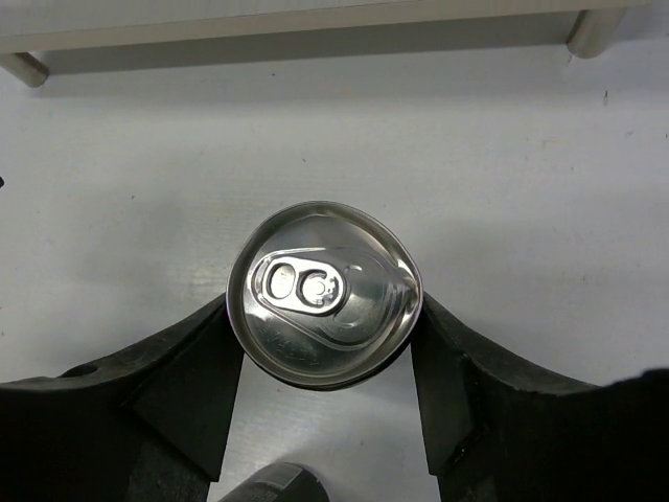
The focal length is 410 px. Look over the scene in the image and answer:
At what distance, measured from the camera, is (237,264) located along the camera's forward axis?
12.3 centimetres

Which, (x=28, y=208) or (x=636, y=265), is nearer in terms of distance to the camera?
(x=636, y=265)

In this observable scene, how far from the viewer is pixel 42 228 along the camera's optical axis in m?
0.328

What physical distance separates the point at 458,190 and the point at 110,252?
25.9cm

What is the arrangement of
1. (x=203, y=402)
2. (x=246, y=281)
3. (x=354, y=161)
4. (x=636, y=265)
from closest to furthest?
(x=203, y=402)
(x=246, y=281)
(x=636, y=265)
(x=354, y=161)

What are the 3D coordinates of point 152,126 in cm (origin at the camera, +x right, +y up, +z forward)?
(-15.6, 10.0, 33.3)

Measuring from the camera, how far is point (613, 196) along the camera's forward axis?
25.0cm

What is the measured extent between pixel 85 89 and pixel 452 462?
416 mm

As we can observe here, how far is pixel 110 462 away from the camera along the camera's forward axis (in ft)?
0.209

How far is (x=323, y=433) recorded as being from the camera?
0.809 feet

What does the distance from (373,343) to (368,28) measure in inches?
11.17

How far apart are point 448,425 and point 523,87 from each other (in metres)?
0.266

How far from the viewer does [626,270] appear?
23.8 centimetres

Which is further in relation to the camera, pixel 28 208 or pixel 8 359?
pixel 28 208

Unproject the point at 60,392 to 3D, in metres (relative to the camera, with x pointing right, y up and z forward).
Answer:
(-0.036, -0.018, 0.051)

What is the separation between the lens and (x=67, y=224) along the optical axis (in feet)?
1.065

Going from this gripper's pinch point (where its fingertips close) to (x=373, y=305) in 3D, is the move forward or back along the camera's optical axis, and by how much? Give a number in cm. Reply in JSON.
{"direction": "back", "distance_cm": 3.4}

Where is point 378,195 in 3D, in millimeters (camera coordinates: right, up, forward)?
(24, 37, 280)

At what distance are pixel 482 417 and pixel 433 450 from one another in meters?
0.042

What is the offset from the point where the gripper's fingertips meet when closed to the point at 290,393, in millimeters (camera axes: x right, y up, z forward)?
(-28, -72, 107)

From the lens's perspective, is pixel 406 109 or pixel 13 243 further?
pixel 13 243

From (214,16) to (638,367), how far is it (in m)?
0.330

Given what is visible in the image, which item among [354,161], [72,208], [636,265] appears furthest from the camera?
[72,208]

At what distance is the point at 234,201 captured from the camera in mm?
300

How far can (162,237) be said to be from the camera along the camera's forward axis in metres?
0.304

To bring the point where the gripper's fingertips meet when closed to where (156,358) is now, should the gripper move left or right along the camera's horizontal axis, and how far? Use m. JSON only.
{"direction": "left", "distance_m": 0.033}

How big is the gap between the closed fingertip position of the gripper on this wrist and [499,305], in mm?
140
